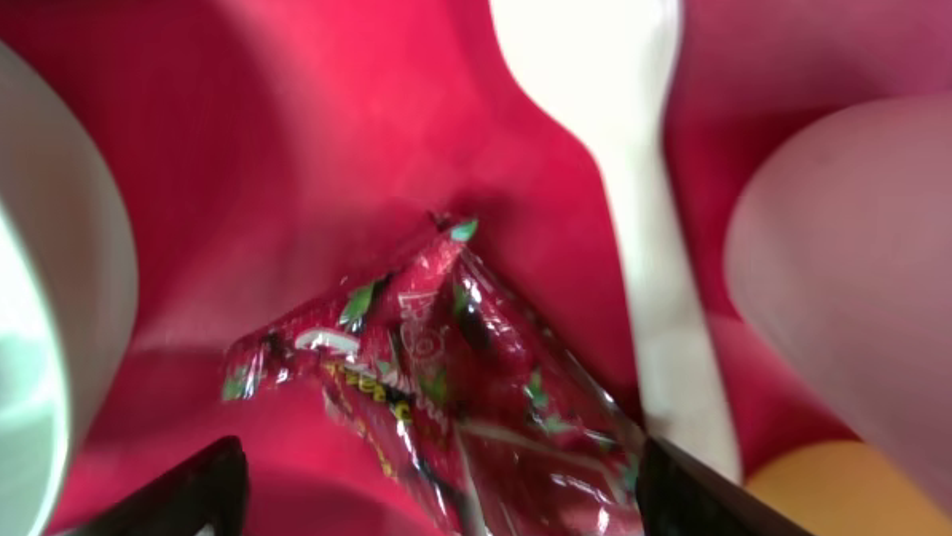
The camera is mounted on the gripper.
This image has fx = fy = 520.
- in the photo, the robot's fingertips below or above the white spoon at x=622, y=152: below
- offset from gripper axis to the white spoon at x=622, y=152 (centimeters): right by 3.7, then up by 4.9
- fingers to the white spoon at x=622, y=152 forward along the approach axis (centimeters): 3.5
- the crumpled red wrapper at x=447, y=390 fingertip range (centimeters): 1.9
